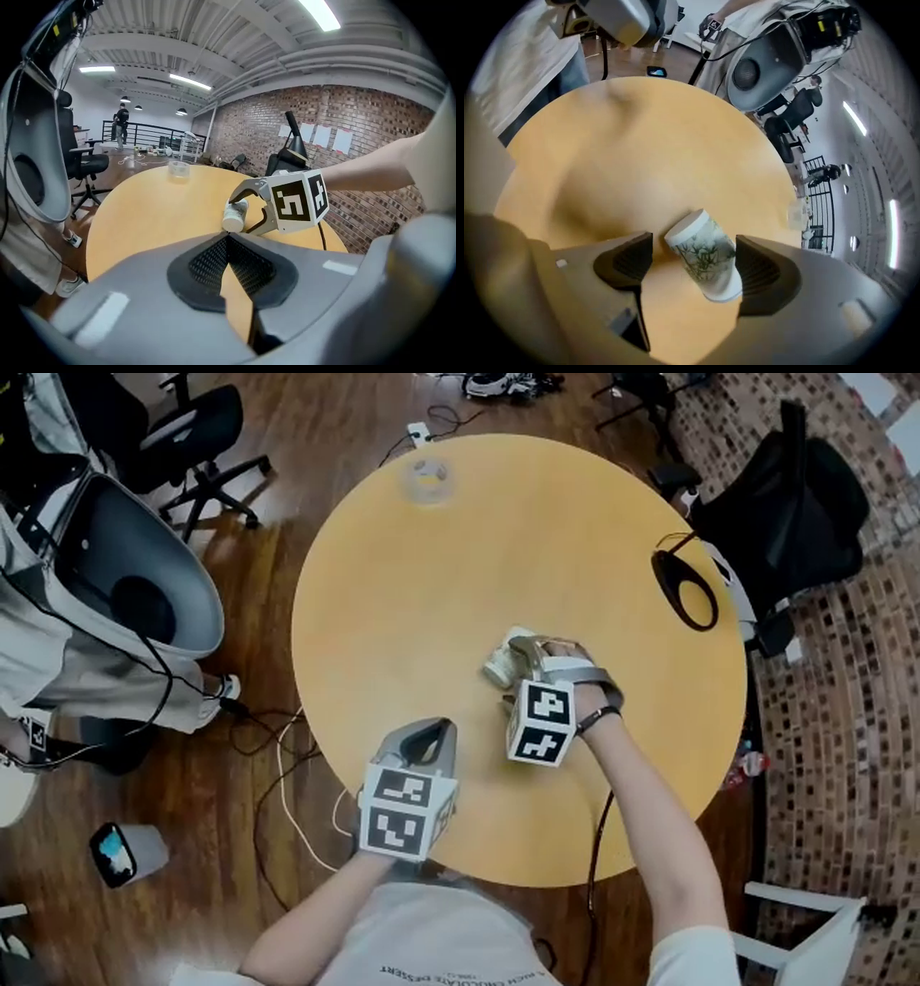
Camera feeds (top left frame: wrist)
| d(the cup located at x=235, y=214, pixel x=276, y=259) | 21.2 cm |
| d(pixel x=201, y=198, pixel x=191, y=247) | 32.6 cm |
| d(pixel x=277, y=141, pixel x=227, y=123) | 219.2 cm |
